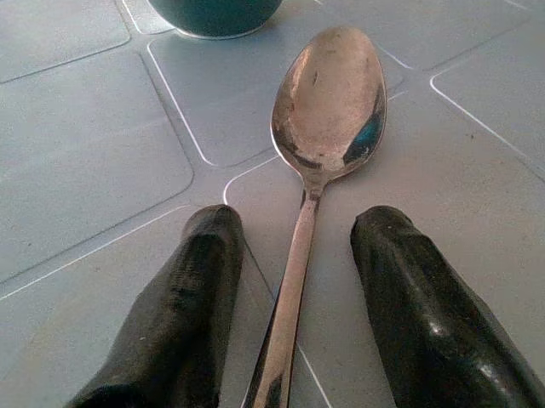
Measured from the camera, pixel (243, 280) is 9.8 cm away.
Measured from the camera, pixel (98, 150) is 12.9 cm away.
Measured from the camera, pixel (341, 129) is 12.4 cm away.
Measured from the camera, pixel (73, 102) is 14.5 cm away.
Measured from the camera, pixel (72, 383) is 8.3 cm away.
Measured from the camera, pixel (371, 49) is 12.5 cm away.
